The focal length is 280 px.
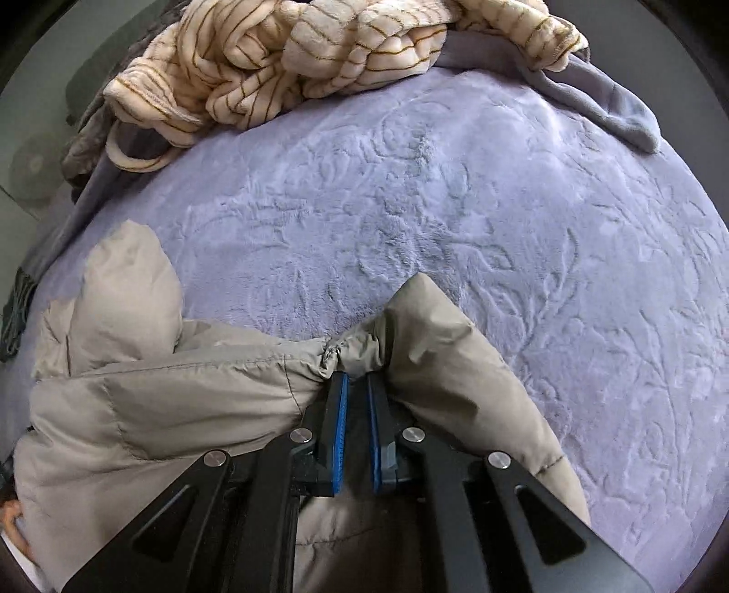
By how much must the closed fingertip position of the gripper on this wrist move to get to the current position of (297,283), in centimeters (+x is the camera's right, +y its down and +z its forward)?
(-3.0, -4.8, 0.3)

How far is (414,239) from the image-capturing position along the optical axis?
0.126 metres

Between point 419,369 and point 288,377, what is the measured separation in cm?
4.8

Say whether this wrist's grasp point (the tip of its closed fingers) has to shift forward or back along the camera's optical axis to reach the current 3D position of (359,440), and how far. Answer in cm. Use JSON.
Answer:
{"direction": "back", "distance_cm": 3.5}

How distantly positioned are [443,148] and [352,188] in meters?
0.062

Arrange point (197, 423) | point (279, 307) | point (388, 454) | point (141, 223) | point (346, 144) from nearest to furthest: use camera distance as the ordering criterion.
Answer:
point (388, 454) → point (197, 423) → point (279, 307) → point (346, 144) → point (141, 223)

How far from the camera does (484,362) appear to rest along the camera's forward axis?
3.16 inches

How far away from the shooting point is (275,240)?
14.6 centimetres

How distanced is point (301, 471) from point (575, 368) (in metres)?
0.108

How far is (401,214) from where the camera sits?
132 mm

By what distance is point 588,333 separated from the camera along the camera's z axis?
3.52 inches

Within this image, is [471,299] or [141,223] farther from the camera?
[141,223]

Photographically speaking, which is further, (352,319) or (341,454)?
(352,319)

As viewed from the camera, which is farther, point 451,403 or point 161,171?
point 161,171

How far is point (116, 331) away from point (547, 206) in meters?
0.224

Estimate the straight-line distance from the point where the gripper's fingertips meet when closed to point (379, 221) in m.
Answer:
0.079

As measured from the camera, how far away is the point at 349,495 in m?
0.079

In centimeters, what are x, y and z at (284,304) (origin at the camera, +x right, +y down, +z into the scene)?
(-3.4, -0.1, 13.0)

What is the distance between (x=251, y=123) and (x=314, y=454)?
1.028 feet

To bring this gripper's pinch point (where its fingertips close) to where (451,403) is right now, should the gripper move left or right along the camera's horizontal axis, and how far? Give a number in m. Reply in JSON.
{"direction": "right", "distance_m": 0.028}

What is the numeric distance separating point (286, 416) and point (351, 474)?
0.107 ft

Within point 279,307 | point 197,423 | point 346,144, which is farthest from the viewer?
point 346,144

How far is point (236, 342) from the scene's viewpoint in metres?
0.115

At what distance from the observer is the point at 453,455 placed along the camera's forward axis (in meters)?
0.063

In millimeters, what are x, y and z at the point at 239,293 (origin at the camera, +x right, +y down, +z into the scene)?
(-62, -7, 139)

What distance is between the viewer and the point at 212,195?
194 millimetres

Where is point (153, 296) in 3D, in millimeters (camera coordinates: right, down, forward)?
(-105, -6, 116)
